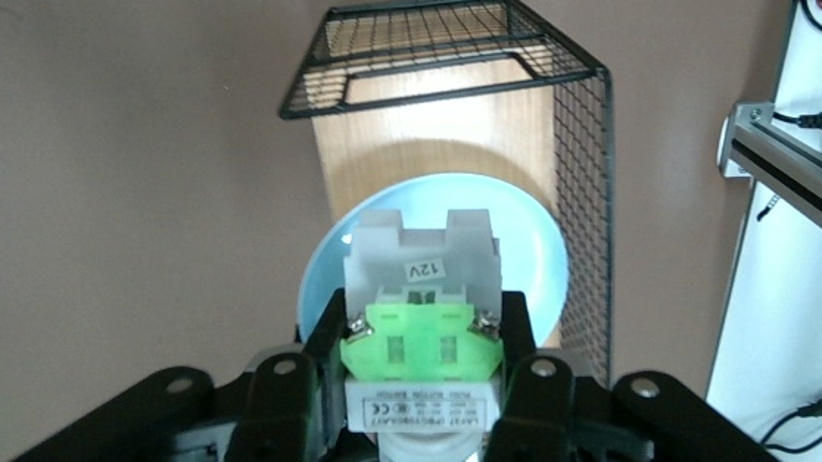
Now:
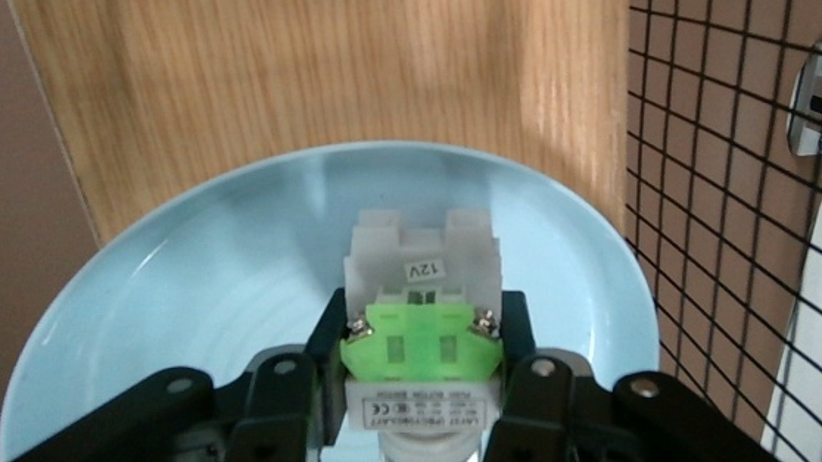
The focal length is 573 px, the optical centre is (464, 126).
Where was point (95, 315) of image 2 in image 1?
[329, 228]
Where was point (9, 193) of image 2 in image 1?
[243, 170]
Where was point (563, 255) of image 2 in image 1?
[520, 221]
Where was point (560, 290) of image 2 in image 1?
[519, 237]
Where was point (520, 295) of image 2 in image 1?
on the gripper
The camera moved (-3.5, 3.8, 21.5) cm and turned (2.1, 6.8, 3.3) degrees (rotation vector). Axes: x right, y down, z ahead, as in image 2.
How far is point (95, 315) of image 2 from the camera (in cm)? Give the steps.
In image 1: (329, 228)
Lens distortion: small
Without the rotation = (329, 228) rotated by (-2.1, -6.8, -3.3) degrees = (261, 264)
Parallax in x = 261 − 95 = 166 px
Pixels from centre = 261 − 464 = -203 px
Depth = (focal length × move right − pixels from centre × move ahead) ÷ parallax = (573 × (-3.5) − (-203) × 21.5) ÷ 166 = (-2005.5 − (-4364.5)) ÷ 166 = 2359 ÷ 166 = 14.2 cm
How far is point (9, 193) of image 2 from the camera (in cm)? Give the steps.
In image 1: (243, 170)
Lens distortion: small
Without the rotation = (243, 170) rotated by (-2.1, -6.8, -3.3) degrees = (163, 210)
Parallax in x = 163 − 9 = 154 px
Pixels from centre = 163 − 464 = -301 px
Depth = (focal length × move right − pixels from centre × move ahead) ÷ parallax = (573 × (-3.5) − (-301) × 21.5) ÷ 154 = (-2005.5 − (-6471.5)) ÷ 154 = 4466 ÷ 154 = 29.0 cm
